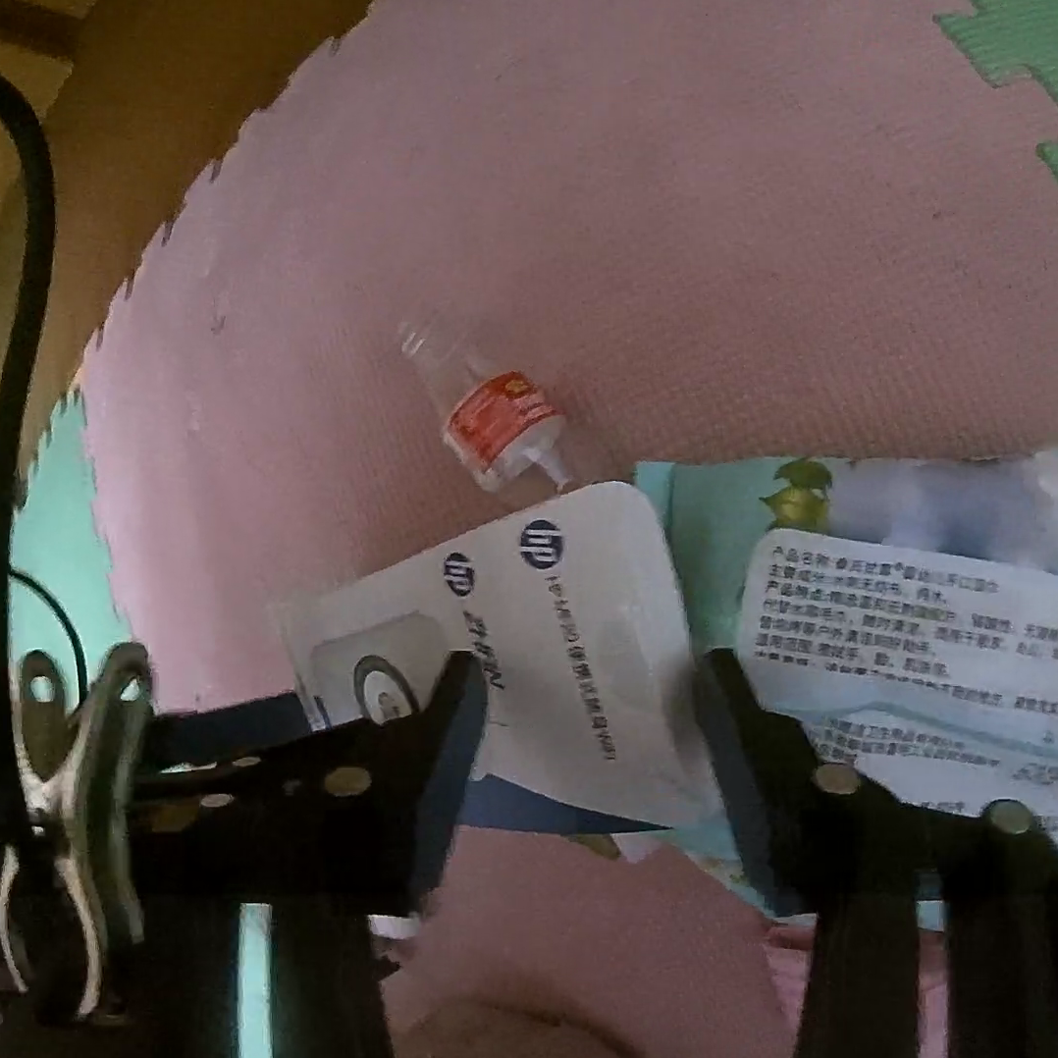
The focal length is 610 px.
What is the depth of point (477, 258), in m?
0.190
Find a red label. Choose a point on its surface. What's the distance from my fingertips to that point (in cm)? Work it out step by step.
Where the fingertips would meet: at (595, 677), depth ≈ 12.9 cm
Red label: at (491, 420), depth ≈ 17.0 cm
Ahead = object depth - fingertip depth = 17.0 - 12.9 = 4.1 cm
Right of the fingertips ≈ -2.9 cm
Down from the fingertips ≈ -6.2 cm
Distance = √(ahead² + right² + down²) = √(4.1² + (-2.9)² + (-6.2)²) = 8.0 cm
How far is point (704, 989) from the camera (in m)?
0.177
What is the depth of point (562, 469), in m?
0.183
